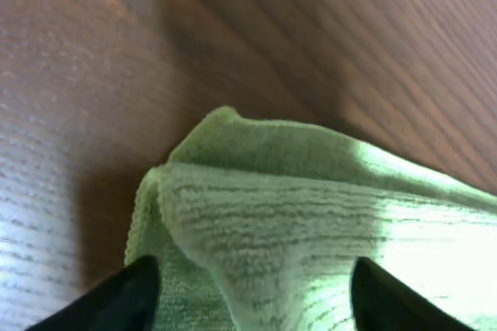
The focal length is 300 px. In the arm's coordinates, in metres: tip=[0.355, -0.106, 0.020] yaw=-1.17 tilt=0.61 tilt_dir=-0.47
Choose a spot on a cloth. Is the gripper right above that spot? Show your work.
Cloth: pixel (275, 199)
Going straight down, the gripper lands at: (237, 262)
Offset right in the image ≈ 0.018 m
Offset up in the image ≈ 0.020 m
Image right, in the arm's axes = (cos(yaw), sin(yaw)) = (cos(-1.17), sin(-1.17)) = (0.390, -0.921)
Image up, in the arm's axes = (-sin(yaw), cos(yaw)) = (0.921, 0.390)
Move = offset right × image right + offset up × image up = 0.018 × (0.390, -0.921) + 0.020 × (0.921, 0.390) = (0.025, -0.009) m
Goal = tip + move = (0.355, -0.106) + (0.025, -0.009) = (0.380, -0.115) m
Length of the move = √(0.025² + (-0.009)²) = 0.027 m
Lined up (within 0.02 m)? 0.027 ≥ 0.02, so no
